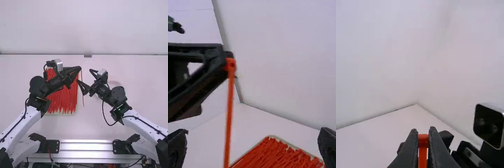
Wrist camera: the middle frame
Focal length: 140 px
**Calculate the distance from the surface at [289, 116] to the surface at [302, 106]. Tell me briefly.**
Around 11.1 centimeters, point to point.

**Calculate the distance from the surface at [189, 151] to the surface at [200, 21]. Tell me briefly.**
Around 66.2 centimeters, point to point.

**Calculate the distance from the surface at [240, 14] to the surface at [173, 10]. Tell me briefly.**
Around 32.5 centimeters, point to point.

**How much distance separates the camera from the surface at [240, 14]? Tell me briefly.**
Close to 69.2 centimeters.

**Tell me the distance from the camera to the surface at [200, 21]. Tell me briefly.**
75.4 centimeters from the camera.

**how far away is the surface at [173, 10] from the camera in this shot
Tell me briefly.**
Around 67.1 centimeters.

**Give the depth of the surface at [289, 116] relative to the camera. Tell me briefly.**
I'd say 67.4 centimeters.

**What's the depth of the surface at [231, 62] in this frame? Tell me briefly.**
That's 9.2 centimeters.

